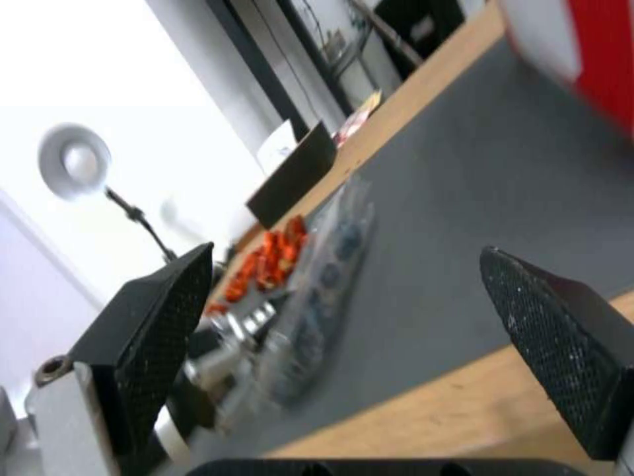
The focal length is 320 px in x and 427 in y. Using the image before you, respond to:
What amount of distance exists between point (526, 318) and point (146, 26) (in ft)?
3.167

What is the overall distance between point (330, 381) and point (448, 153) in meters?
0.236

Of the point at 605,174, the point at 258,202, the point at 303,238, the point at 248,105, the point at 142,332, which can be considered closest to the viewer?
the point at 142,332

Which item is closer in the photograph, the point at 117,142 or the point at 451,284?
the point at 451,284

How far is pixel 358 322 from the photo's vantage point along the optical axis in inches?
11.70

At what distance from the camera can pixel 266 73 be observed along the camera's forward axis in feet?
3.092

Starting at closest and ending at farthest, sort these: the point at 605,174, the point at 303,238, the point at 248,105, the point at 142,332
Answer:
the point at 142,332
the point at 605,174
the point at 303,238
the point at 248,105

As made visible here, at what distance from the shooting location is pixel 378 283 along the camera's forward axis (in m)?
0.312

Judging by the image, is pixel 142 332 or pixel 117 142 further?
pixel 117 142

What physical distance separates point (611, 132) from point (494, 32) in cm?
35.8

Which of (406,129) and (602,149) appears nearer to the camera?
(602,149)

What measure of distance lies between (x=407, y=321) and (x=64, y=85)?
1.098 meters

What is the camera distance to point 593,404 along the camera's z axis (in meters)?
0.073

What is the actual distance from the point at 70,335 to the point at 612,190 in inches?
56.63

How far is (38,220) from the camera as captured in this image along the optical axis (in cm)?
112.2

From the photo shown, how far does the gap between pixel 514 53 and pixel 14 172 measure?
4.634 feet

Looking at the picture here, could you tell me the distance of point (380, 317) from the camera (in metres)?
0.277

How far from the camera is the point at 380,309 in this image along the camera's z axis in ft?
0.935

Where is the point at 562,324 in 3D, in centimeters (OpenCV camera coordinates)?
(6.1, 1.6, 8.0)

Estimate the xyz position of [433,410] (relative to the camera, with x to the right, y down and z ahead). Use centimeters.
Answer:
(6.7, 7.5, 18.7)

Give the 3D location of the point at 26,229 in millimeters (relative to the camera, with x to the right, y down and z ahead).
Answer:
(-1024, -24, 1115)

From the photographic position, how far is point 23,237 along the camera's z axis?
1.098 m

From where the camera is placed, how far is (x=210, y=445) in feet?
1.189
